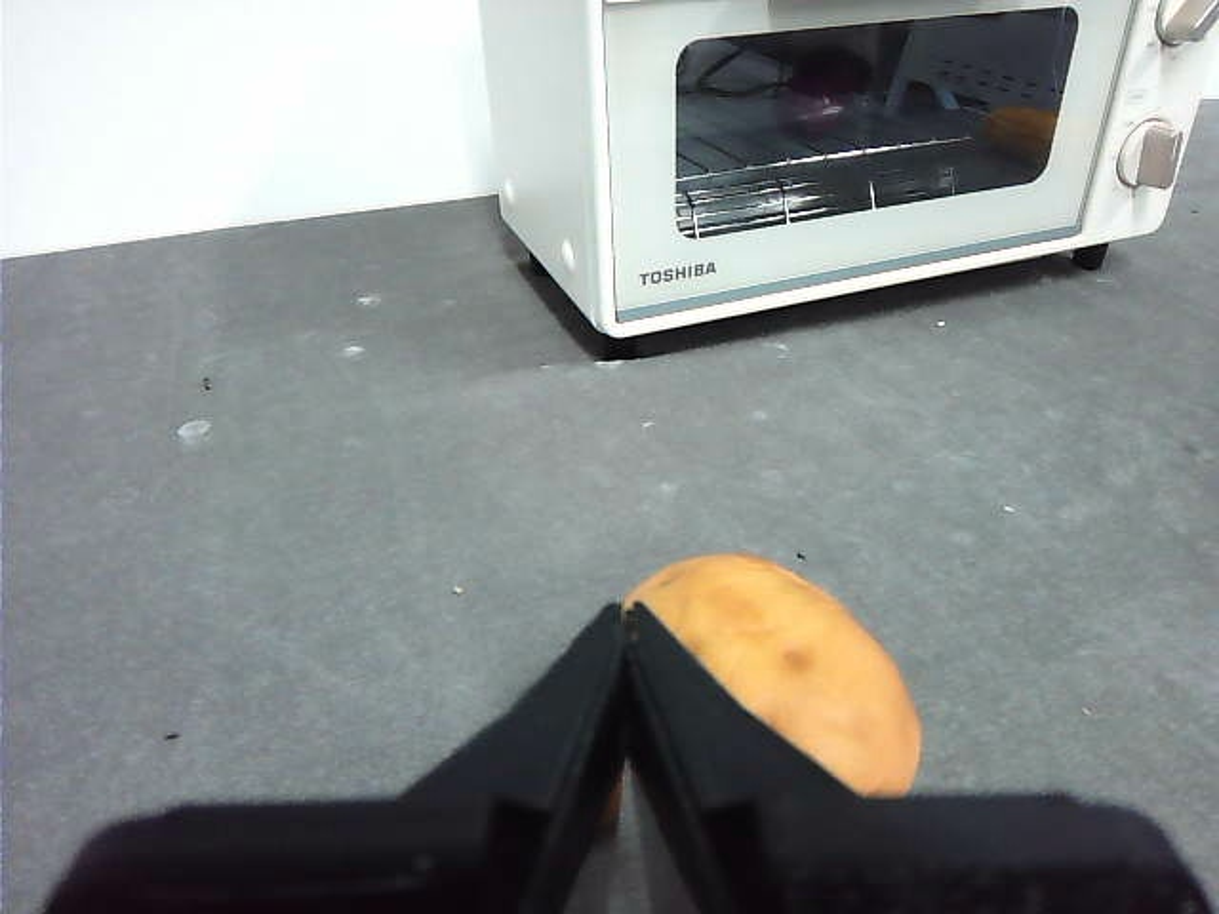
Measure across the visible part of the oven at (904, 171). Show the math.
Real size ≈ 40.0 cm
Edges: (494, 171), (1178, 171)
Size in the image = 1178 − 494 = 684 px
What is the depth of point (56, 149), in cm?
63.1
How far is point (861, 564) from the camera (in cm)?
32.1
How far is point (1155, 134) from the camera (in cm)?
47.8
